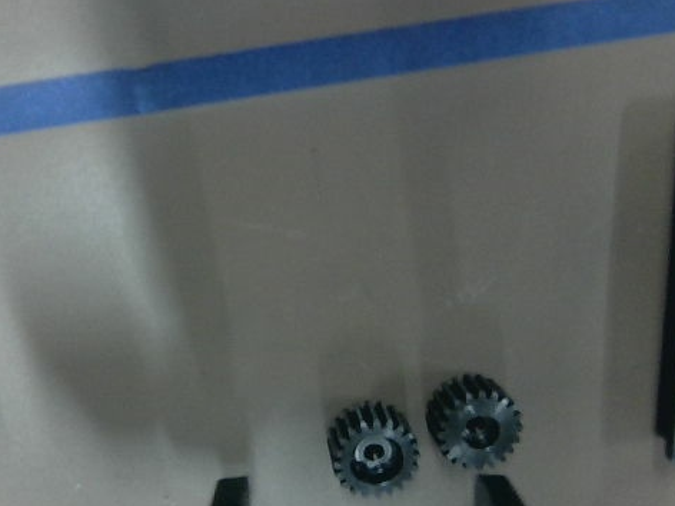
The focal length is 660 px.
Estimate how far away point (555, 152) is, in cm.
15.6
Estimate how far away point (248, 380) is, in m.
0.163
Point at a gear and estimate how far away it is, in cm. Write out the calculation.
Pixel: (371, 439)
Edges: (362, 404), (383, 490)
Apparent size = sqrt((383 - 362)^2 + (490 - 404)^2) = 89 px
Physical size ≈ 2.2 cm
Depth = focal length * physical size / apparent size = 660 * 2.2 / 89 = 16.3 cm
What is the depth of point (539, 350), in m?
0.169
